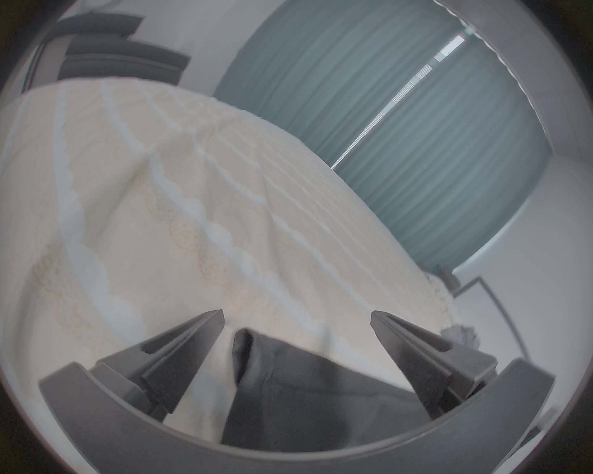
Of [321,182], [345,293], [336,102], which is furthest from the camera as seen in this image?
[336,102]

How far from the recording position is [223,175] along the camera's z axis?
0.163 meters

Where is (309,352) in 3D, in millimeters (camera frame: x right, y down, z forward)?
(10, 81, 96)

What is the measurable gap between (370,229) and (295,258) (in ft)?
1.450

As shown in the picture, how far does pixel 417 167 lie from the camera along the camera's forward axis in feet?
3.516

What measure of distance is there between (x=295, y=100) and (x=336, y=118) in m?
0.401

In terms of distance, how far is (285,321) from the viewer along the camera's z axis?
0.336ft

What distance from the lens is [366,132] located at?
3.596 ft

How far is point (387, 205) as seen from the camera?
128.8cm

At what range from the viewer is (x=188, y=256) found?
3.34 inches

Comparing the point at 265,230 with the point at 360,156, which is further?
the point at 360,156

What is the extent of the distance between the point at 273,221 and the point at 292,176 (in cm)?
18.4

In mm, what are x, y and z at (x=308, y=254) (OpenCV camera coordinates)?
(14, 19, 173)

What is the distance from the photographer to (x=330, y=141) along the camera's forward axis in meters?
1.214

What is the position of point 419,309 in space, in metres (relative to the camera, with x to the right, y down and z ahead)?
(0.353, 0.207, 0.360)

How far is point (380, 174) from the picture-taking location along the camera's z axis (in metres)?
1.199

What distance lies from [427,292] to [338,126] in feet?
4.375

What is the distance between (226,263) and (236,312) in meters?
0.033

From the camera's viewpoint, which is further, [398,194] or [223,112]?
[398,194]

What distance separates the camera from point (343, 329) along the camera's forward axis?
13.4 cm

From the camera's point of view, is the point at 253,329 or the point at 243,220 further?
the point at 243,220

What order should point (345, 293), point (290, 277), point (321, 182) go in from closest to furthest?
point (290, 277) → point (345, 293) → point (321, 182)

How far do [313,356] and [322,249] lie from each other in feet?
0.412
